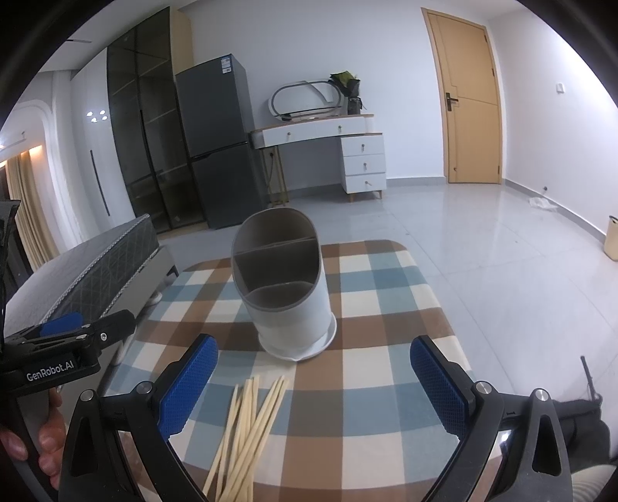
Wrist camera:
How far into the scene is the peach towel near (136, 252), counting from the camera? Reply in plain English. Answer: I can't find the peach towel in this picture.
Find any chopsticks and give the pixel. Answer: (247, 421)
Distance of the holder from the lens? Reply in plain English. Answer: Depth: 272 millimeters.
